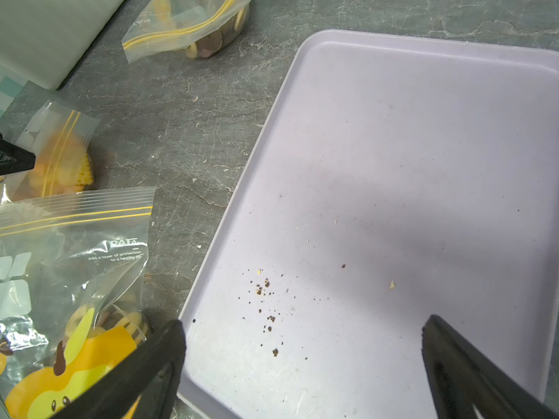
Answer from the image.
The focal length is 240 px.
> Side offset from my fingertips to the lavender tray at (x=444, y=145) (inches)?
Seen from the wrist camera, the lavender tray at (x=444, y=145) is offset from the fingertips by 5 in right.
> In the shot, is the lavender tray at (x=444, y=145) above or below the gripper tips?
In the shot, the lavender tray at (x=444, y=145) is above the gripper tips.
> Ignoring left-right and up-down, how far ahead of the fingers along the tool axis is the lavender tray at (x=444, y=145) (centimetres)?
Ignoring sideways offset, the lavender tray at (x=444, y=145) is ahead of the fingertips along the tool axis by 16 cm.
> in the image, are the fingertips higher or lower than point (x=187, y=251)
In the image, the fingertips appear lower than point (x=187, y=251).
